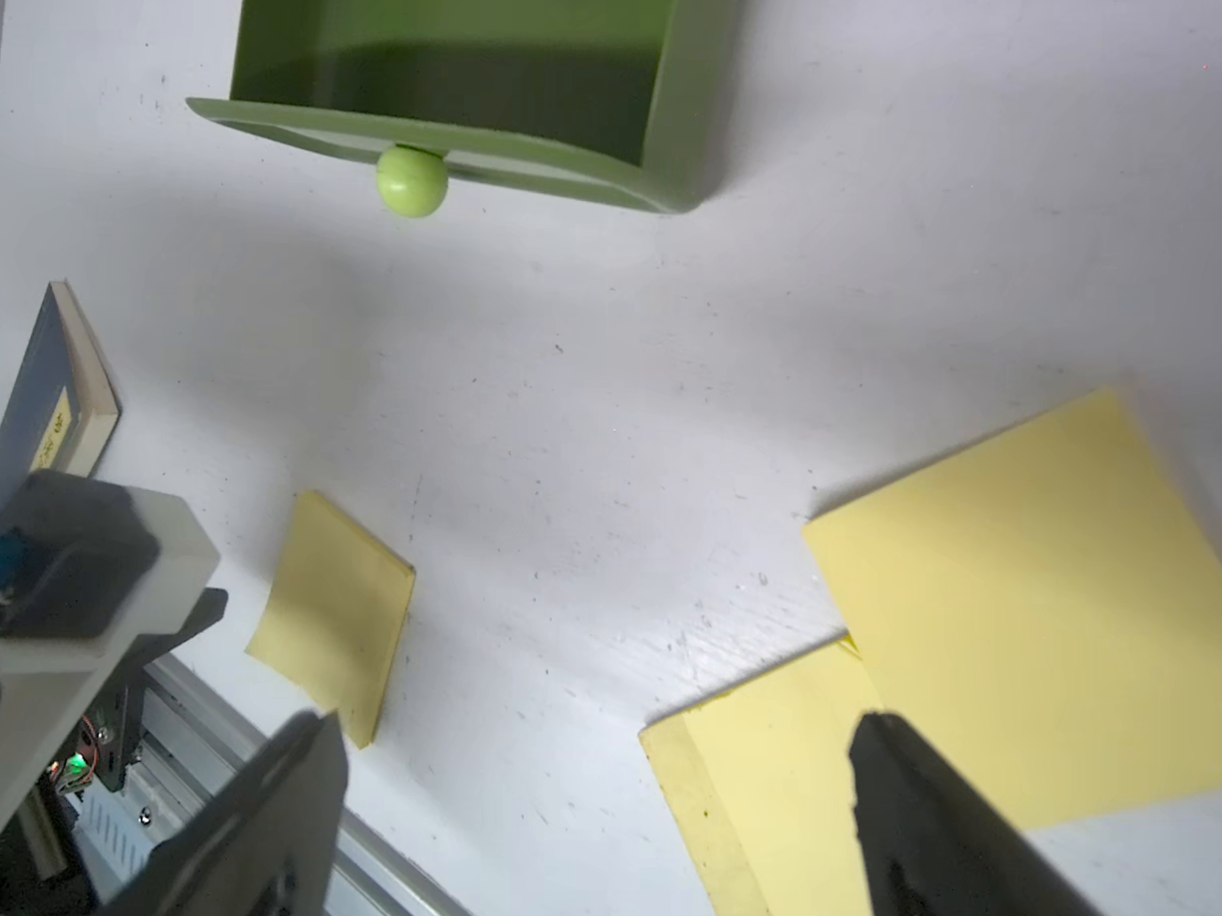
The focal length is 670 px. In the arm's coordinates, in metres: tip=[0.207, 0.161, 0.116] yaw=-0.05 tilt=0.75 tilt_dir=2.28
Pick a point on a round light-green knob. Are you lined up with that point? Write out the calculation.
Round light-green knob: at (412, 179)
Going straight down, the gripper lands at: (800, 578)
Gap right in the image ≈ -0.110 m
Gap up in the image ≈ 0.113 m
Image right, in the arm's axes = (cos(yaw), sin(yaw)) = (cos(-0.05), sin(-0.05)) = (0.999, -0.050)
Image up, in the arm's axes = (-sin(yaw), cos(yaw)) = (0.050, 0.999)
Move = gap right · image right + gap up · image up = -0.110 · (0.999, -0.050) + 0.113 · (0.050, 0.999) = (-0.104, 0.118) m
New position = tip + move = (0.207, 0.161) + (-0.104, 0.118) = (0.103, 0.279) m
Distance to move = √((-0.104)² + 0.118²) = 0.157 m
Lined up (within 0.02 m)? 0.157 ≥ 0.02, so no
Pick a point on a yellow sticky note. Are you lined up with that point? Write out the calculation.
Yellow sticky note: at (1057, 631)
Going straight down, the gripper lands at: (800, 578)
Gap right in the image ≈ 0.059 m
Gap up in the image ≈ -0.003 m
Image right, in the arm's axes = (cos(yaw), sin(yaw)) = (cos(-0.05), sin(-0.05)) = (0.999, -0.050)
Image up, in the arm's axes = (-sin(yaw), cos(yaw)) = (0.050, 0.999)
Move = gap right · image right + gap up · image up = 0.059 · (0.999, -0.050) + (-0.003) · (0.050, 0.999) = (0.059, -0.006) m
New position = tip + move = (0.207, 0.161) + (0.059, -0.006) = (0.266, 0.155) m
Distance to move = √(0.059² + (-0.006)²) = 0.059 m
Lined up (within 0.02 m)? 0.059 ≥ 0.02, so no
